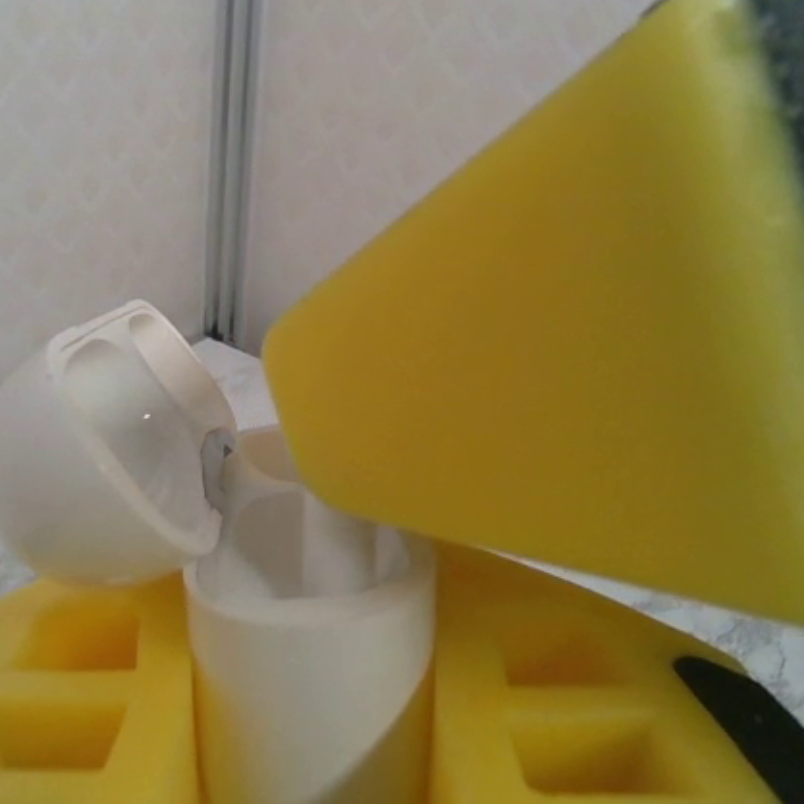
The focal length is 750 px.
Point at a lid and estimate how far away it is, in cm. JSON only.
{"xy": [91, 438], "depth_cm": 5.3}
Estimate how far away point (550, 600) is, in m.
0.067
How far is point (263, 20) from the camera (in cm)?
77.7
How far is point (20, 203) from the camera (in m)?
0.644
